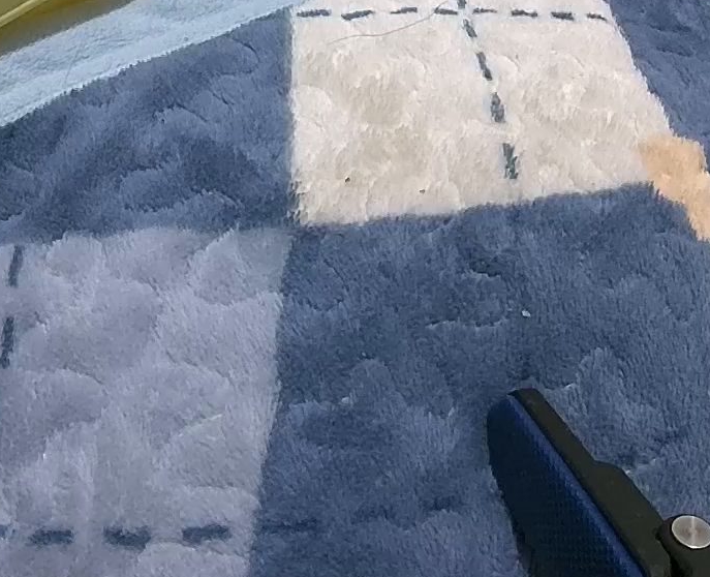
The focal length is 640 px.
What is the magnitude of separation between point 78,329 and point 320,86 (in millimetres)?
86

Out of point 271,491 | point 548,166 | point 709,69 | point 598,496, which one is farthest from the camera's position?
point 709,69

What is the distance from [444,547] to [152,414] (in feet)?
0.192

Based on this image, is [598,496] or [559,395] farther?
[559,395]

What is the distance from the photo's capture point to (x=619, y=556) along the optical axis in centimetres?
7.6

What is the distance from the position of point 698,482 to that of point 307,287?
0.317 feet

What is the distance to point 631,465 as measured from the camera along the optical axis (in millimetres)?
122

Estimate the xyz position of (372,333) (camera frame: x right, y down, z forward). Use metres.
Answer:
(0.004, 0.009, 0.128)

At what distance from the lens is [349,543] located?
10.7cm

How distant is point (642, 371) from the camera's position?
0.436 ft

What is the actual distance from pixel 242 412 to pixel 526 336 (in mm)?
61

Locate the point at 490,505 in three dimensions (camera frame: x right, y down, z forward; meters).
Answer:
(0.027, 0.041, 0.115)

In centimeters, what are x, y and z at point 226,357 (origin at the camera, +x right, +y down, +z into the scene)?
(-2.4, 1.3, 11.9)

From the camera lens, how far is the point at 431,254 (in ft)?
0.456

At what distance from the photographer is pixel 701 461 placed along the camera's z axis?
4.87 inches

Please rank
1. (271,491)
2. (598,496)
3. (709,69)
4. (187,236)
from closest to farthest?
(598,496)
(271,491)
(187,236)
(709,69)

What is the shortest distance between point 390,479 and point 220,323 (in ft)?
0.144

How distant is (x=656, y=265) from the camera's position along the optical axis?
0.484 ft

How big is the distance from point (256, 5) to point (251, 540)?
0.461ft

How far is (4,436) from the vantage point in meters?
0.103

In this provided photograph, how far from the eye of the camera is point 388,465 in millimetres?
116

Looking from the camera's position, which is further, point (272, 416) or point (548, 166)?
point (548, 166)

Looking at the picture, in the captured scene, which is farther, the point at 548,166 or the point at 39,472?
the point at 548,166
